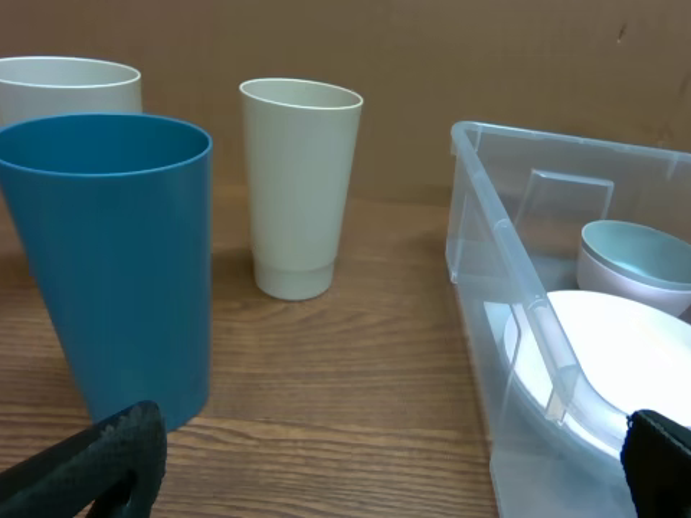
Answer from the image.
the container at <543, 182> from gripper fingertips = 43.7 centimeters.
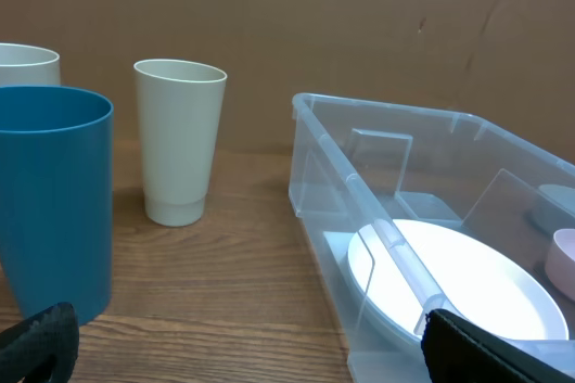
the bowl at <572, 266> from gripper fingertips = 39.9 centimeters.
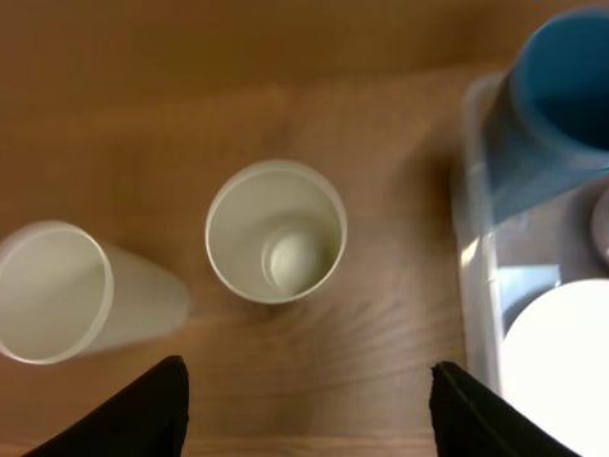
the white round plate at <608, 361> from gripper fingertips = 38.2 centimeters.
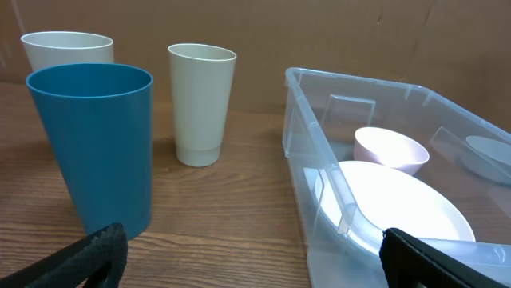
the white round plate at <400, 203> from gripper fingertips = 32.6 centimeters.
